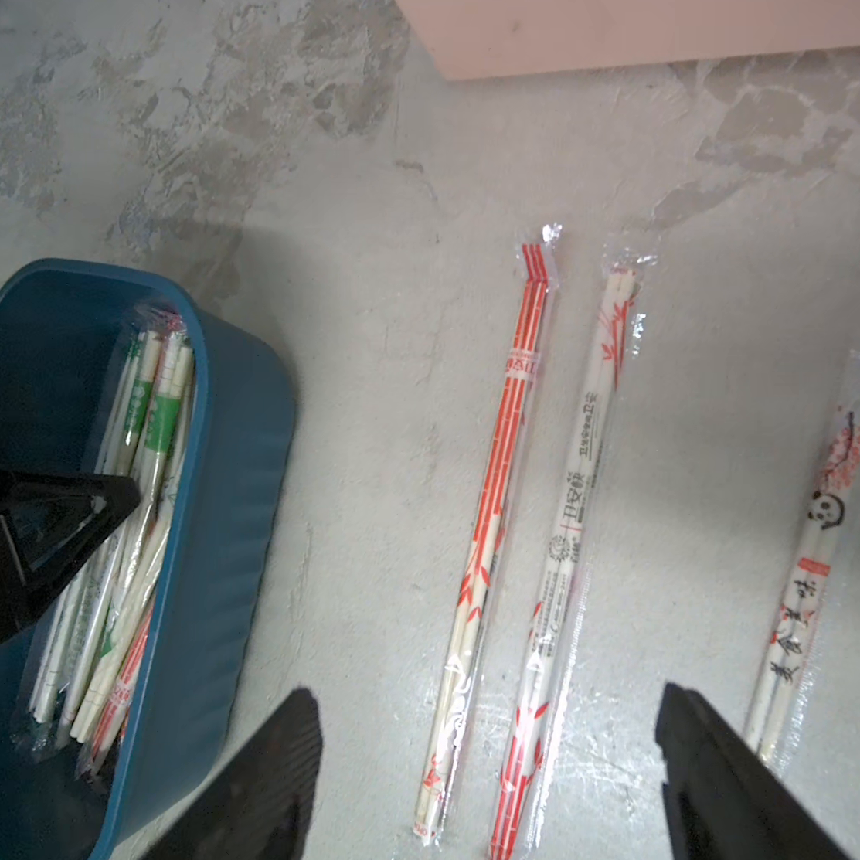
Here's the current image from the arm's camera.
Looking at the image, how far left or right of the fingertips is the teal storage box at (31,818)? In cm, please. Left by 21.3 centimeters
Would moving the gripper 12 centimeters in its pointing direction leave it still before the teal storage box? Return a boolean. False
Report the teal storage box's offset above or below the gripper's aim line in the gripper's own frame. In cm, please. Down by 16.5 centimeters
